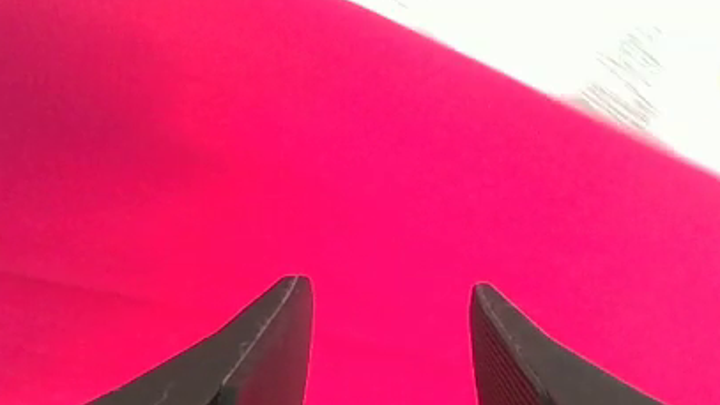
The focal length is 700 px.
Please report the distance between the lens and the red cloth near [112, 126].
Around 185 mm.

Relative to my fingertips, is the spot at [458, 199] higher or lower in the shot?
Higher.

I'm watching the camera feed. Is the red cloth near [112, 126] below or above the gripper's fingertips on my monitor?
Above.

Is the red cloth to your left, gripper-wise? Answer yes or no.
Yes.

